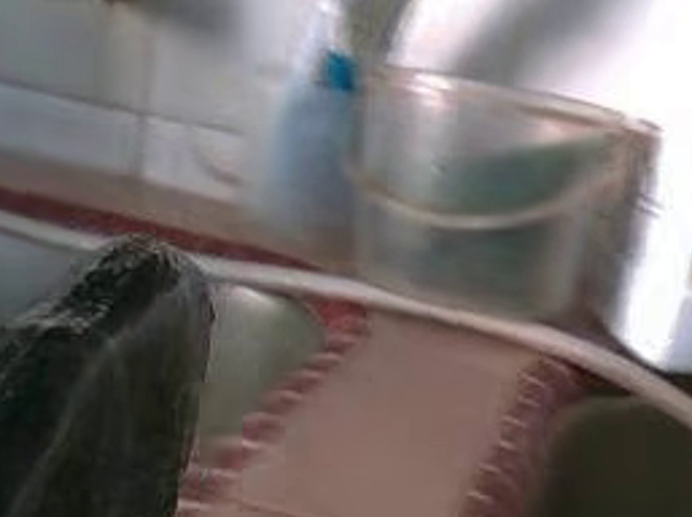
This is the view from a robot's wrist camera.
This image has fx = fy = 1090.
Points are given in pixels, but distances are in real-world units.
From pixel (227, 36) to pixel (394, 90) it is sixteen centimetres.
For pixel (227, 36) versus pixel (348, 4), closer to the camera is pixel (348, 4).
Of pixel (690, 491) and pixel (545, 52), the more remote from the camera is pixel (545, 52).
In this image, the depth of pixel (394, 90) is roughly forty-three centimetres.
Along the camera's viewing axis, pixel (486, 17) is fifty-two centimetres out.
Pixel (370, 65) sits forty-nine centimetres from the camera.
